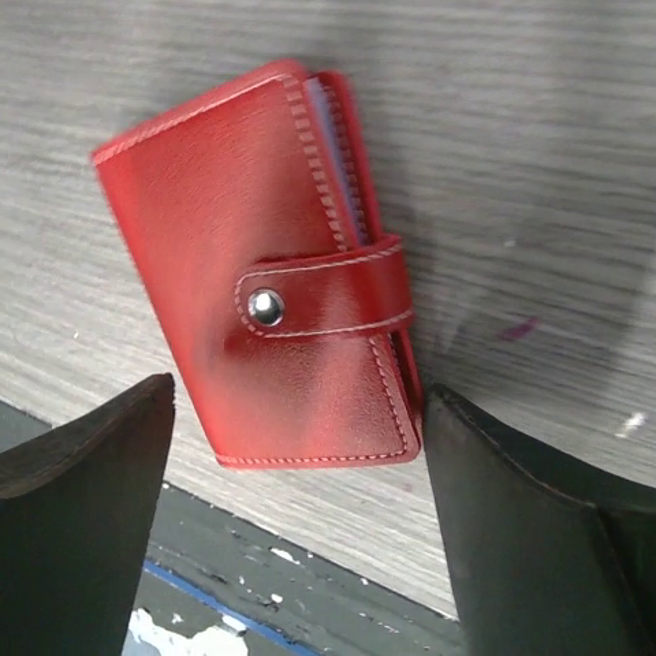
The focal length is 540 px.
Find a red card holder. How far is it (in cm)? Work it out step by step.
Location: (241, 197)
Edges: (208, 93), (351, 464)
Apparent size = sqrt((351 - 208)^2 + (464 - 93)^2) = 398 px
True size: about 10.2 cm
Distance = focal length * true size / apparent size = 540 * 10.2 / 398 = 13.8 cm
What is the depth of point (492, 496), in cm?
9.5
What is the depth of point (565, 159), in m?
0.11
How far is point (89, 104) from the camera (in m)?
0.16
